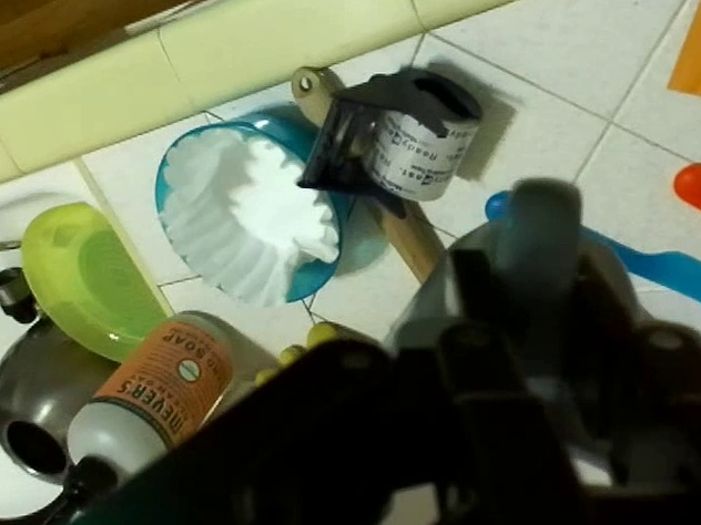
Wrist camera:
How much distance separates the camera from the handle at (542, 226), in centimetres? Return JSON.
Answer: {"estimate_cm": 15.1}
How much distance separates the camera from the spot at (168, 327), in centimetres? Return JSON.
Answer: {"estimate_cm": 57.5}
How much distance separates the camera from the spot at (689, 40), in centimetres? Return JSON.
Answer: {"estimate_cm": 38.2}
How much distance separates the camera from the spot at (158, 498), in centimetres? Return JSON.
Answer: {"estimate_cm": 9.4}
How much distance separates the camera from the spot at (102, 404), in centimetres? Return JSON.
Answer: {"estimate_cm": 51.2}
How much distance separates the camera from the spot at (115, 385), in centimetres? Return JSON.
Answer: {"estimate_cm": 52.5}
